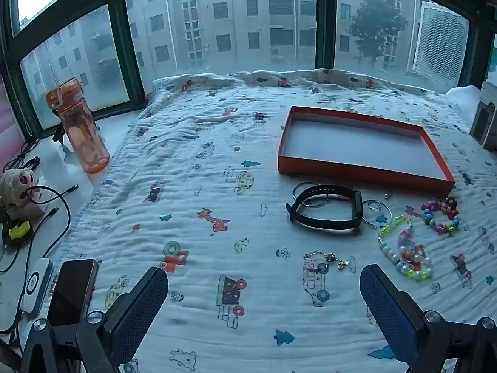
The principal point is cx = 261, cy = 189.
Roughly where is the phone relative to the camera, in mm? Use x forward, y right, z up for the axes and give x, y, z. [215, -248, -111]
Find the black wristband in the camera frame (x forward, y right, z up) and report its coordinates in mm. [293, 121, 6]
